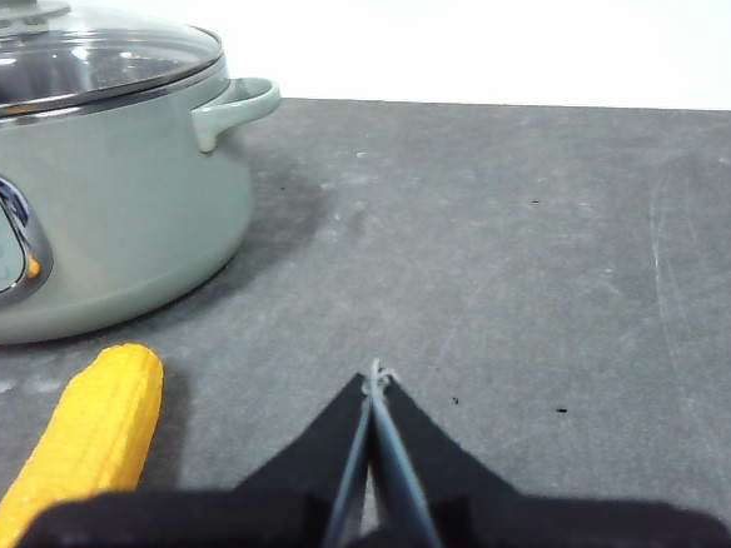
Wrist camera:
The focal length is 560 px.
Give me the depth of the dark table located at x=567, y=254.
15.8 inches.
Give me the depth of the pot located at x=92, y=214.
11.3 inches.
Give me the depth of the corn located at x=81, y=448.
8.9 inches.
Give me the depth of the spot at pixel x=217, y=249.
14.0 inches.
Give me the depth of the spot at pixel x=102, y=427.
9.3 inches.
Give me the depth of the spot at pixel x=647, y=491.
9.4 inches.
